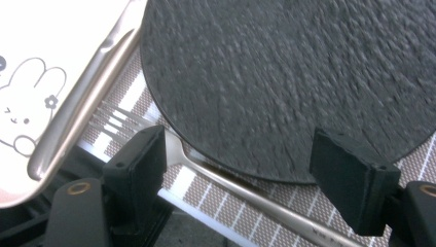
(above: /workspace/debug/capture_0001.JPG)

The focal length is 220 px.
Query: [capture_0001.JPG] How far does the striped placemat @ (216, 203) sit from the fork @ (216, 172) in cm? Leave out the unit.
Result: 2.0
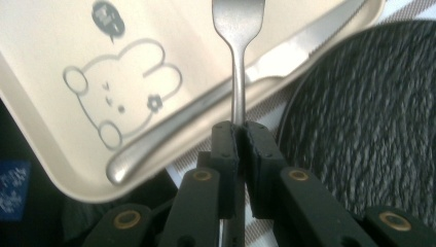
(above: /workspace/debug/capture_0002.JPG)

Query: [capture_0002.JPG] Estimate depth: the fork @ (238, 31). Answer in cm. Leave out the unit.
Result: 10.7
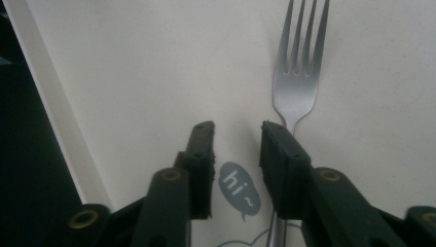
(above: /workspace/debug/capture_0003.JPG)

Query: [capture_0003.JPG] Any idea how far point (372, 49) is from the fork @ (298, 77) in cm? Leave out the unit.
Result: 4.2
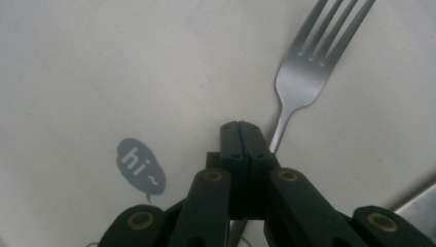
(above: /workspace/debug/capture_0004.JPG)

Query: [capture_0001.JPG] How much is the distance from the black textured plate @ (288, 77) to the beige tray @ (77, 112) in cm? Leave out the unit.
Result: 15.6
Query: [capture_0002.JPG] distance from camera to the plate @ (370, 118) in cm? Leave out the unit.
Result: 15.1
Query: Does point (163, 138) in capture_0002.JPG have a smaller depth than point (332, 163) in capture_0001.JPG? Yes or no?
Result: No
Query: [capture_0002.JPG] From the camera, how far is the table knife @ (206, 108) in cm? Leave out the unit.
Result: 15.4
